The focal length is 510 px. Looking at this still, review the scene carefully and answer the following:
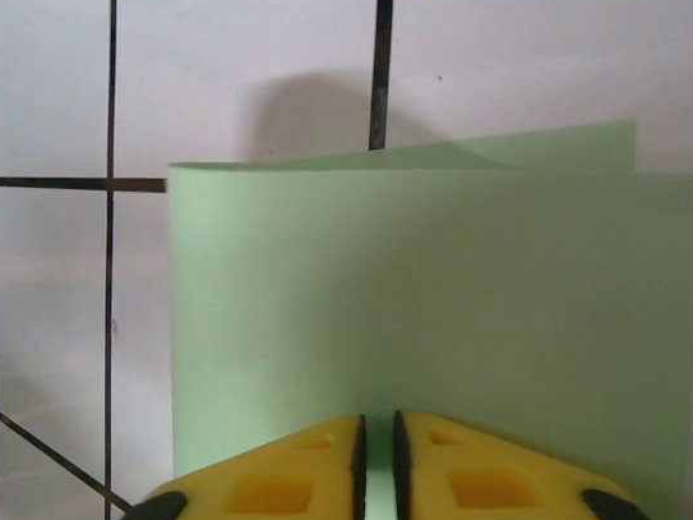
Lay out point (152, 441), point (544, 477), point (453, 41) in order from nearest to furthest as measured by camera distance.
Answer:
point (544, 477) < point (453, 41) < point (152, 441)

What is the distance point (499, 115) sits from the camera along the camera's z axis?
8.1cm

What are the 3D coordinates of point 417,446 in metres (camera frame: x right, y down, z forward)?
(0.011, 0.028, 0.075)

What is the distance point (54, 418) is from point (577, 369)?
0.188 meters

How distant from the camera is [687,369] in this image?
6.6 cm

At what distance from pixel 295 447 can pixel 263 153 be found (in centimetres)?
6.6

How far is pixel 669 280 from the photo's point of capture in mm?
67

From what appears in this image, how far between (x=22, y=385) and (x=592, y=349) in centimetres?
21.7

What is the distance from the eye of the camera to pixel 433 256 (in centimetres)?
8.3

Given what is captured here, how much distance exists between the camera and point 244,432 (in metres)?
0.111

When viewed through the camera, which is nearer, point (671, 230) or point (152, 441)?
point (671, 230)

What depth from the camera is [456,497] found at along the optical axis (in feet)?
0.224

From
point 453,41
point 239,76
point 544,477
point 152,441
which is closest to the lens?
point 544,477

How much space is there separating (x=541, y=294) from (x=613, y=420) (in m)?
0.021

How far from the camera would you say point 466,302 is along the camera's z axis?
0.081 meters

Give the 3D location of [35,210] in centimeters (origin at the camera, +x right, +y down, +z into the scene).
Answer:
(-11.6, -1.9, 19.2)

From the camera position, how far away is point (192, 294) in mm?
117

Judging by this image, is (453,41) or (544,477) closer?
(544,477)

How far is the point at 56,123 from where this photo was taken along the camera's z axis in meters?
0.179

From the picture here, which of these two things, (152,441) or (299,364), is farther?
(152,441)

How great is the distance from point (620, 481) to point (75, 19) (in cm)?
19.5

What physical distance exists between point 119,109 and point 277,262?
0.293 ft

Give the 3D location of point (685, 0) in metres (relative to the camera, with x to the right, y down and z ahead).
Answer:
(0.045, -0.035, 0.064)
